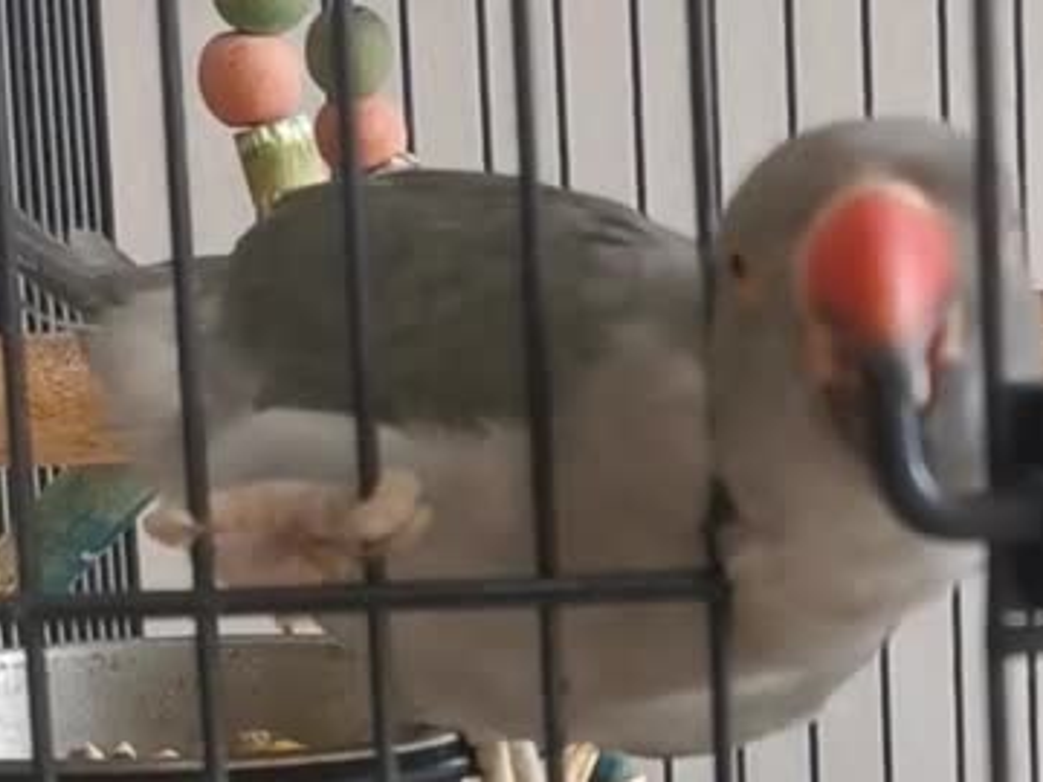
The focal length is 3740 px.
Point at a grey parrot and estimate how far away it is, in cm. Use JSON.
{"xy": [621, 424], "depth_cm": 67.5}
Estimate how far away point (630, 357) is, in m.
0.68
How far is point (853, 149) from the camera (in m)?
0.62
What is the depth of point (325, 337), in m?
0.73
